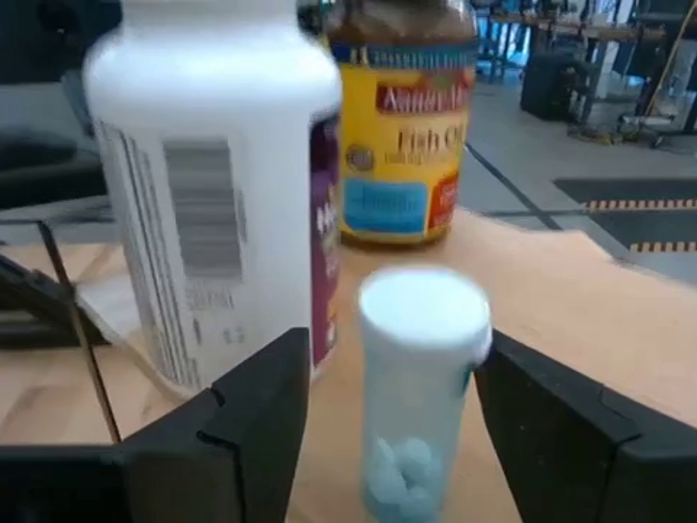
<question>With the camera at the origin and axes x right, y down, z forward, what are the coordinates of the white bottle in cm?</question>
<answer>(-2.9, -3.7, 9.9)</answer>
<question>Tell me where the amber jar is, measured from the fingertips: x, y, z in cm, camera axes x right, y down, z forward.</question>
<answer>(1.0, -10.7, 7.9)</answer>
